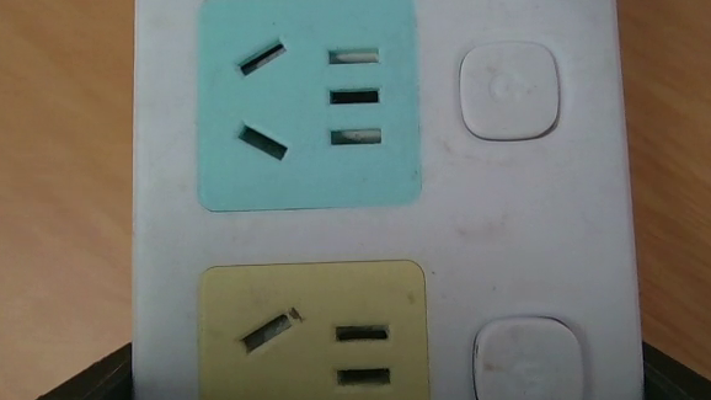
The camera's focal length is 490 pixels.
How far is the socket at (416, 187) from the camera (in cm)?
7.4
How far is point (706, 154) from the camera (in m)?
0.102
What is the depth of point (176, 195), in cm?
7.2
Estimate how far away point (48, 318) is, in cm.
10.7
